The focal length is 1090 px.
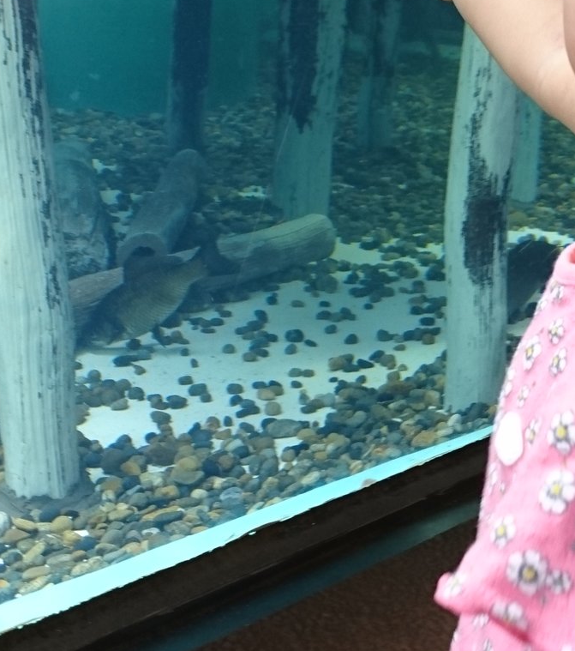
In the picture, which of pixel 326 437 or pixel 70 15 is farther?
pixel 326 437

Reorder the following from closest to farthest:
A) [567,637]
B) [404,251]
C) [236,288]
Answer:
[567,637], [236,288], [404,251]

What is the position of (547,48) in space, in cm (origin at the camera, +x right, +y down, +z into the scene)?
(22, -23, 90)

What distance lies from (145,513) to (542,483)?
1163 millimetres

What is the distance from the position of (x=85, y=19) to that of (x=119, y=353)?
45 cm

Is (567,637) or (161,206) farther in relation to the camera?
(161,206)

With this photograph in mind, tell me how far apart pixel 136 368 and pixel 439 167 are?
0.69 meters

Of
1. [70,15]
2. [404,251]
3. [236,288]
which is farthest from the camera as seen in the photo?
[404,251]

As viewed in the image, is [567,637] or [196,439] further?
[196,439]

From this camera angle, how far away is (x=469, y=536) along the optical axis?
1.76 metres

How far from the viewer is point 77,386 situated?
60.0 inches

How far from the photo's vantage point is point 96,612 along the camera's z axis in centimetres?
149

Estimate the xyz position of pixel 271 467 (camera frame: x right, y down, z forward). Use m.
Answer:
(-0.03, 0.22, 1.74)

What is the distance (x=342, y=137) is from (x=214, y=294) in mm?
327

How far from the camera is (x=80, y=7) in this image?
133 cm

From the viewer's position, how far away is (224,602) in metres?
1.58

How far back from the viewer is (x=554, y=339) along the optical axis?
2.01ft

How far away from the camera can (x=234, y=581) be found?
1589 millimetres

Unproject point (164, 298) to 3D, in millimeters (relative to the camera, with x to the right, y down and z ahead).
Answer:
(-171, -37, 1528)

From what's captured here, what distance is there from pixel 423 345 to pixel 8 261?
33.7 inches

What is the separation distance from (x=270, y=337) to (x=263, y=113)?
13.5 inches

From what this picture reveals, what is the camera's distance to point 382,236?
1.86 m

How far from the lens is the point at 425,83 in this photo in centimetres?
182
